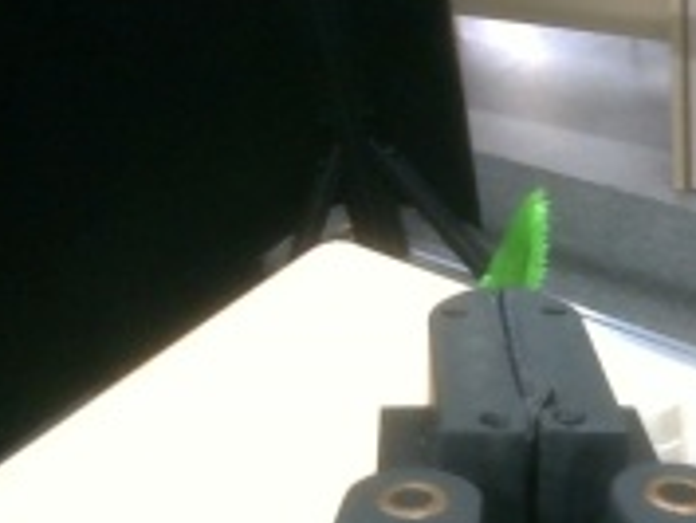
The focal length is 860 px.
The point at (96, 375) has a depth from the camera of 154 cm.
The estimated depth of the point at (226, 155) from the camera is 156 cm.
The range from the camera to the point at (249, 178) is 161 cm.
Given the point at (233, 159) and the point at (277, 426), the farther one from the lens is the point at (233, 159).
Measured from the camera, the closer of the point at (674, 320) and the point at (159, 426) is the point at (159, 426).
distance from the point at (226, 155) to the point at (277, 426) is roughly 106 cm
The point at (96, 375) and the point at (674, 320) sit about 104 cm from each other.
